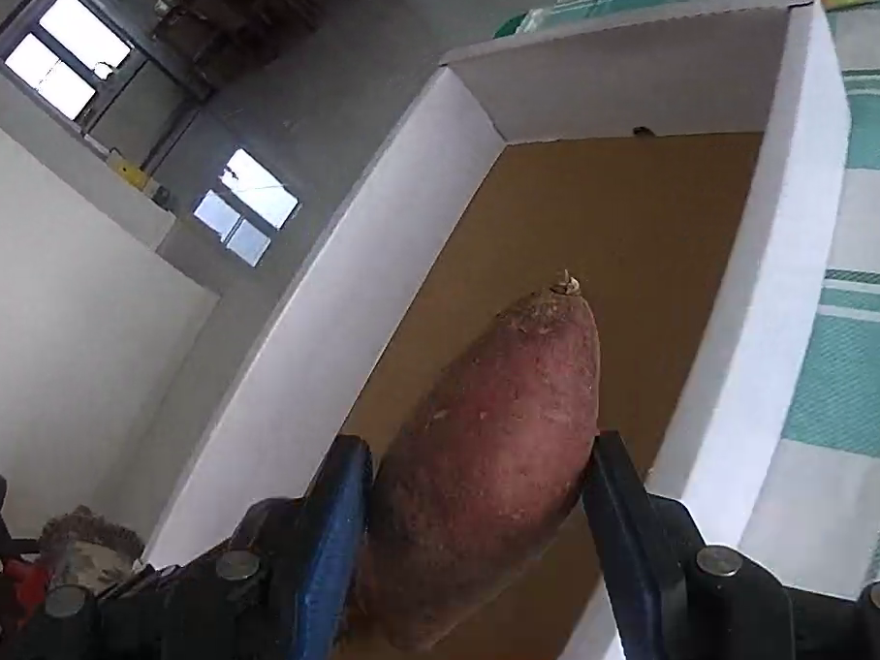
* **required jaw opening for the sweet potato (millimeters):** 34
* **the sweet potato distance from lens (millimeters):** 96
